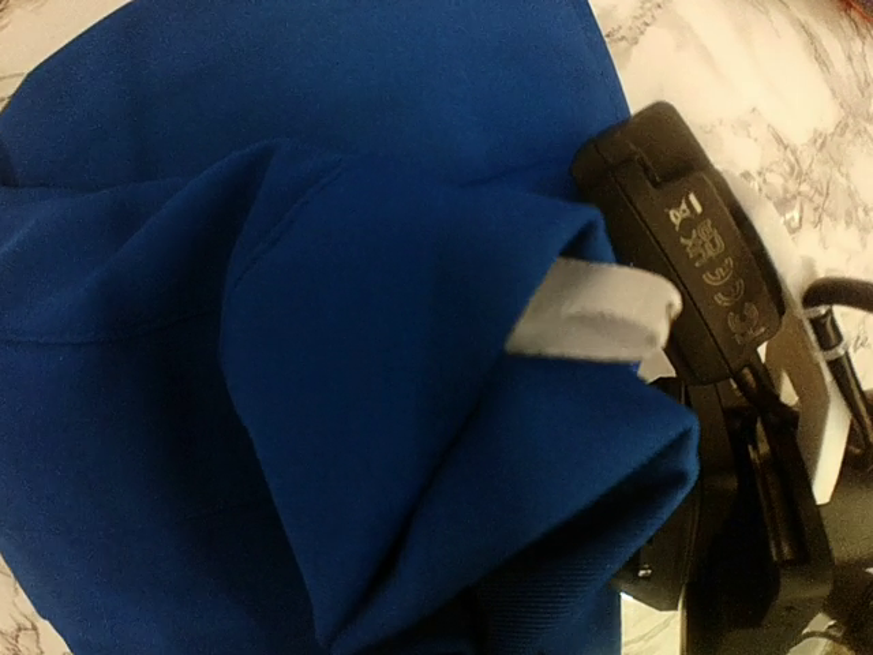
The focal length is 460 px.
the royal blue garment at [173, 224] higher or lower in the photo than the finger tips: higher
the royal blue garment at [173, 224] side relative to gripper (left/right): left
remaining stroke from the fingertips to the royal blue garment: 1.0in
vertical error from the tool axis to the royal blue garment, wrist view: 2.9in up
